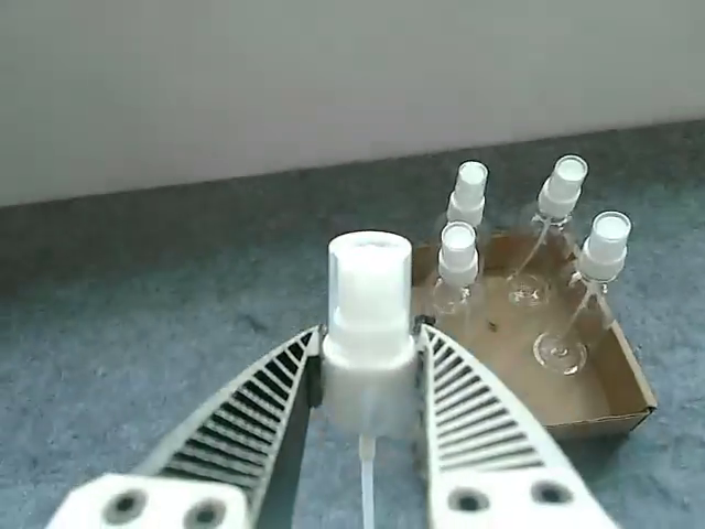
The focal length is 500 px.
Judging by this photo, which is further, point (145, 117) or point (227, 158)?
point (227, 158)

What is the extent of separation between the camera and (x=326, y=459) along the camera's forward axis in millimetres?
336

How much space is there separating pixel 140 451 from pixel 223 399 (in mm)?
296

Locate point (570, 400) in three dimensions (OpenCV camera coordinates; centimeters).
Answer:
(15.1, 9.4, 34.6)

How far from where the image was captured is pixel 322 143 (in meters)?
0.512

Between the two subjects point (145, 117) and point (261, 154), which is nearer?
point (145, 117)

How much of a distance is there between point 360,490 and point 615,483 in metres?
0.160

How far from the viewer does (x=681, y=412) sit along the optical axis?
33.5 cm

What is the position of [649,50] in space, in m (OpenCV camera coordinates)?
(0.279, -0.202, 0.467)

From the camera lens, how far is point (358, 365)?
120 mm

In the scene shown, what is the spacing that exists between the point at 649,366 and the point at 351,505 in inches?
9.10

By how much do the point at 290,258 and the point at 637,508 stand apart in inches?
12.37

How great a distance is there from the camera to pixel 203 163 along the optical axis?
51.6 centimetres

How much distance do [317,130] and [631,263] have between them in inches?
12.23

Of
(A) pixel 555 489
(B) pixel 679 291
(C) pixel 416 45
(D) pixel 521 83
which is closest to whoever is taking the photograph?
(A) pixel 555 489

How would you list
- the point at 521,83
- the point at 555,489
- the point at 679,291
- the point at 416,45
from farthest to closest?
1. the point at 521,83
2. the point at 416,45
3. the point at 679,291
4. the point at 555,489

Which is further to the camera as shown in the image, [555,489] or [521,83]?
[521,83]

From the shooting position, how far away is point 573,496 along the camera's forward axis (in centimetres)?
7.3

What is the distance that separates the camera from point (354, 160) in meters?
0.532

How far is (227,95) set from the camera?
46.1cm

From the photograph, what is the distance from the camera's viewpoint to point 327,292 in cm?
42.3

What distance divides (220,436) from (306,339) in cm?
4.2

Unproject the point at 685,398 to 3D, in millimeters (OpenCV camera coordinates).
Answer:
(228, 91, 340)
